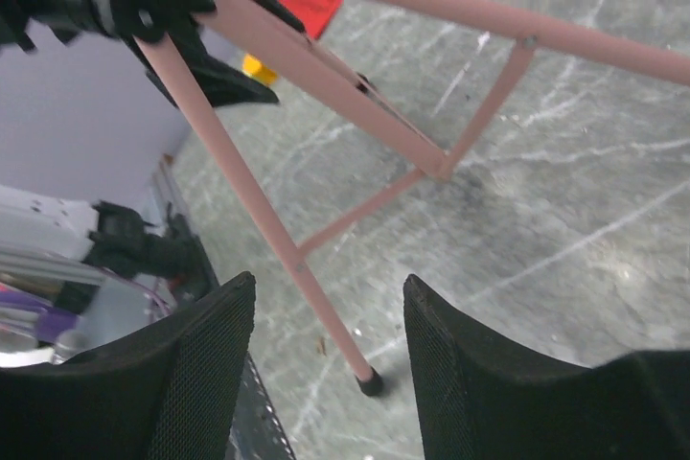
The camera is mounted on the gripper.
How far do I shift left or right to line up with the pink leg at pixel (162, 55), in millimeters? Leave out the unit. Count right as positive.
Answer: -75
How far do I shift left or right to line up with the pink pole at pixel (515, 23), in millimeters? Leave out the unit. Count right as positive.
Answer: 84
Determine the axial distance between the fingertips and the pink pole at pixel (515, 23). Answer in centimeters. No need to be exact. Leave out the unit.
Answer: 11
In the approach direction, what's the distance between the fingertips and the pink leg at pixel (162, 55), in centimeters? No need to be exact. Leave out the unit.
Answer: 10
